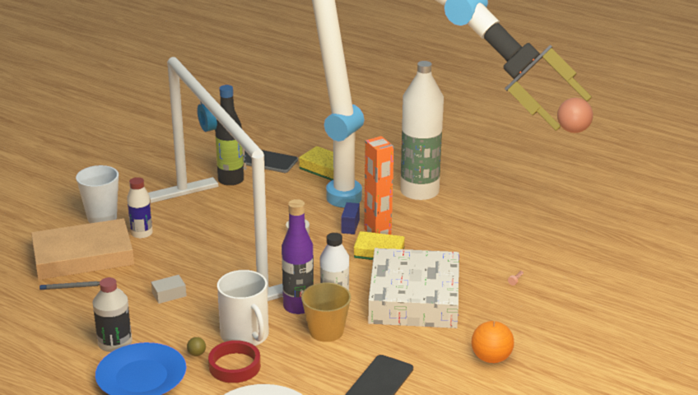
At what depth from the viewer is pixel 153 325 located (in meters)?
2.33

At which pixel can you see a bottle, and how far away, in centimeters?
(296, 259), 229.2 centimeters

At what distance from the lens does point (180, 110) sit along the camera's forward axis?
263.9 centimetres

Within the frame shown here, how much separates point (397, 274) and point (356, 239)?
0.611ft

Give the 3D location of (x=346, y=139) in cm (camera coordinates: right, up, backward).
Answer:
(-0.6, 12.4, -262.2)

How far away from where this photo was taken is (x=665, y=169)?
284.6 cm

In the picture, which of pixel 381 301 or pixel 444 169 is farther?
pixel 444 169

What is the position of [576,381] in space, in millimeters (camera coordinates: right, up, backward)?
(407, -329, -2188)

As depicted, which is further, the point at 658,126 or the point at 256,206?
the point at 658,126

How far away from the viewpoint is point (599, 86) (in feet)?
10.58

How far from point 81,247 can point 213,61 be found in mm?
1002

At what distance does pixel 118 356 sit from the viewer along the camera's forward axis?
7.294 feet

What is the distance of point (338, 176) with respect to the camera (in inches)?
105.23

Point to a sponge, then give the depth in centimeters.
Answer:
(374, 242), 252.4 centimeters

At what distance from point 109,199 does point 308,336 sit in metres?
0.58

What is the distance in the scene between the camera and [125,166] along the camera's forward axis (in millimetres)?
2849

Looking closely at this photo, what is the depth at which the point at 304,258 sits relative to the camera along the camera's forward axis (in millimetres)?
2295

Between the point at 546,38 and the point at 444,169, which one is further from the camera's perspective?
the point at 546,38

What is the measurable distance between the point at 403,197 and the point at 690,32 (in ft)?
4.17
